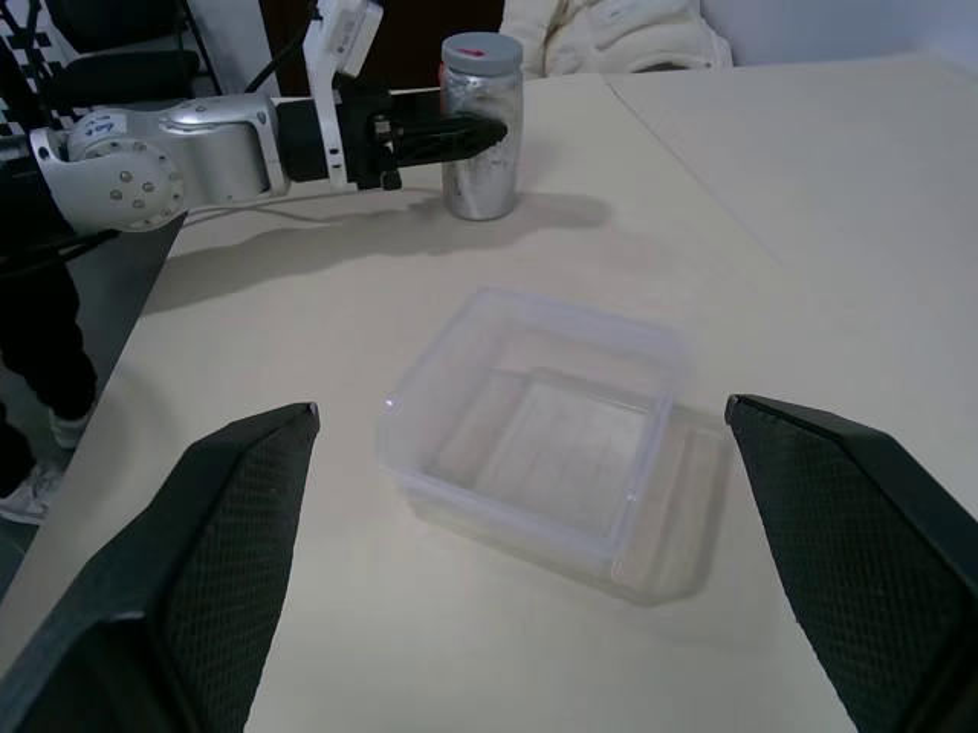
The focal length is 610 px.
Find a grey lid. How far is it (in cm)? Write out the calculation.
Pixel: (480, 54)
Edges: (442, 54), (521, 54)
Span in the image = 521 - 442 = 79 px
True span ~ 5.0 cm
Distance from the camera = focal length * true span / span in the image = 610 * 5.0 / 79 = 38.6 cm
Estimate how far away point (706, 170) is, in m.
0.51
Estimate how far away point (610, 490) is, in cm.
26.9
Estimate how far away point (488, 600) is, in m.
0.23
